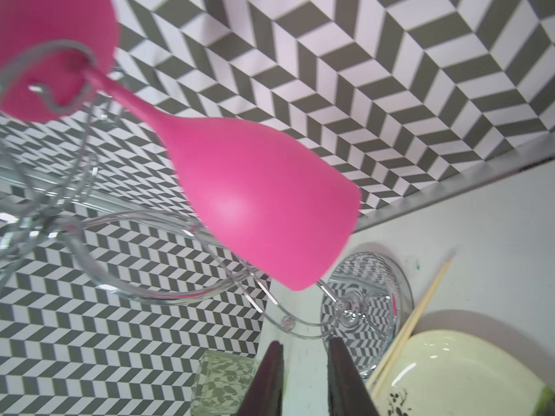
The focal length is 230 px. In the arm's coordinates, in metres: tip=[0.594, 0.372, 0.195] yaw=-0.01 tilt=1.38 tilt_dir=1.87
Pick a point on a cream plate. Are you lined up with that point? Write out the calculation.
Cream plate: at (452, 374)
Spot straight below the gripper: (509, 390)
Gap right in the image ≈ -0.037 m
Gap up in the image ≈ 0.015 m
Image right, in the arm's axes = (cos(yaw), sin(yaw)) = (cos(-0.01), sin(-0.01)) = (1.000, -0.010)
Image up, in the arm's axes = (-sin(yaw), cos(yaw)) = (0.010, 1.000)
Move = gap right × image right + gap up × image up = -0.037 × (1.000, -0.010) + 0.015 × (0.010, 1.000) = (-0.037, 0.015) m
Target = tip + move = (0.594, 0.372) + (-0.037, 0.015) = (0.557, 0.387) m
Length of the move = √((-0.037)² + 0.015²) = 0.040 m
Lined up (within 0.02 m)? 0.040 ≥ 0.02, so no
